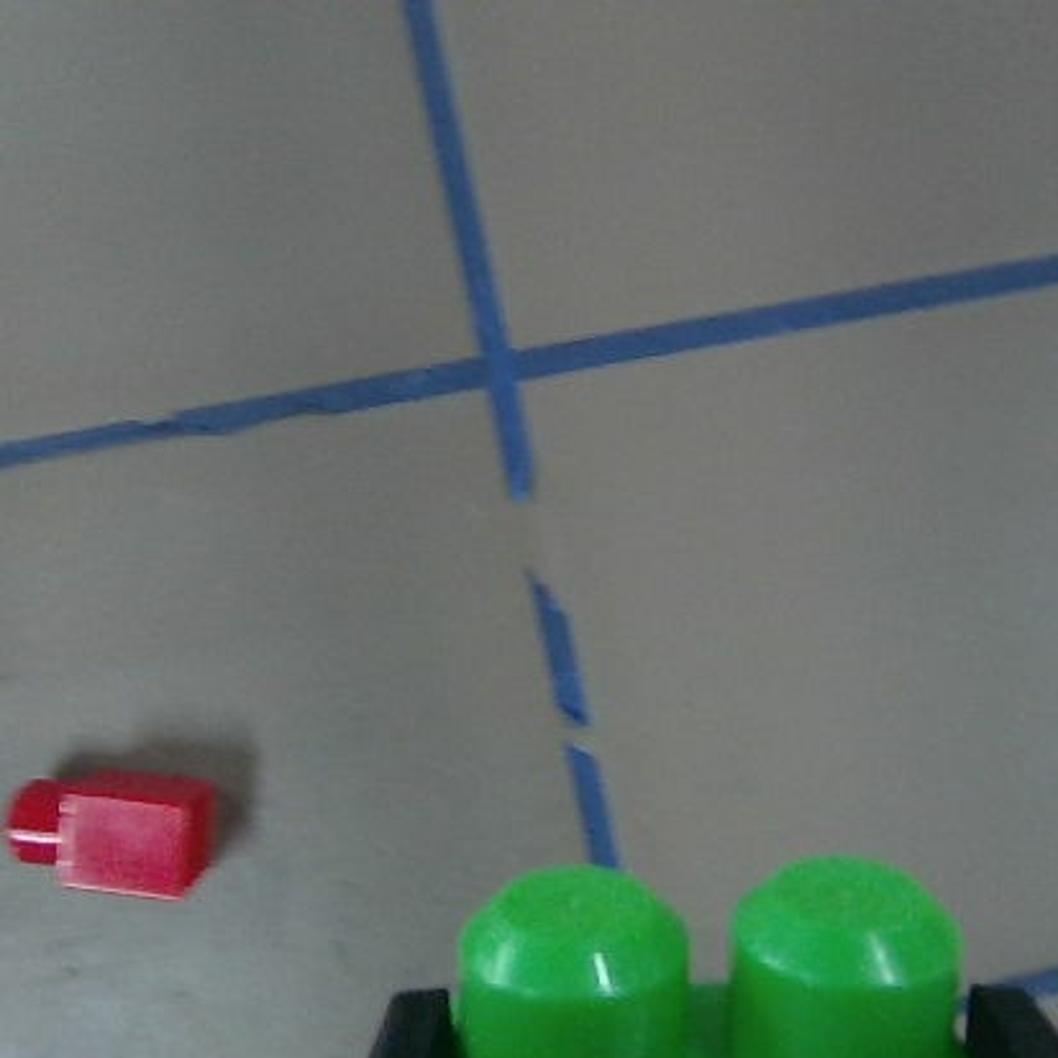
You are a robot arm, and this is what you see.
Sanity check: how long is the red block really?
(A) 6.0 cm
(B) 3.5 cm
A

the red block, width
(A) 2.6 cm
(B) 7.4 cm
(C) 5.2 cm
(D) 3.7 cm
D

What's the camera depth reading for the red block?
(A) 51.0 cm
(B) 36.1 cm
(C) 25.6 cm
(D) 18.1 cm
B

